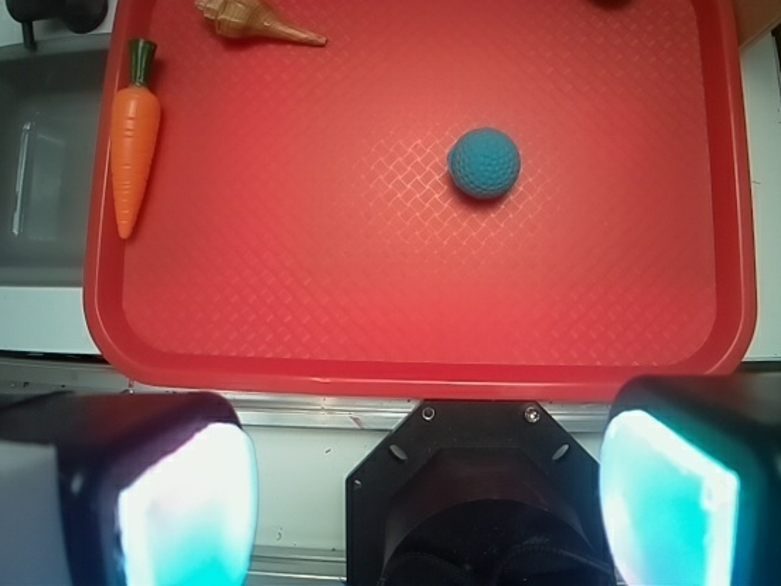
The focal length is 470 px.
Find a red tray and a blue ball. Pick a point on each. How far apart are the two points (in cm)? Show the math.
Red tray: pixel (334, 302), depth ~ 28.9 cm
Blue ball: pixel (484, 163), depth ~ 26.3 cm
Difference across the image ~ 12.0 cm
Depth difference = 28.9 - 26.3 = 2.6 cm
Total distance = sqrt(difference across the image**2 + depth difference**2) = sqrt(12.0**2 + 2.6**2) = 12.3 cm
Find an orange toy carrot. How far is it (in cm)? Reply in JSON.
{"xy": [135, 140], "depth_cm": 28.6}
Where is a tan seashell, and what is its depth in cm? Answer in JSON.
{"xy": [249, 20], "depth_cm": 29.7}
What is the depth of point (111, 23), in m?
0.31
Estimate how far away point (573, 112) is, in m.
0.30
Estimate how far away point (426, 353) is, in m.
0.29
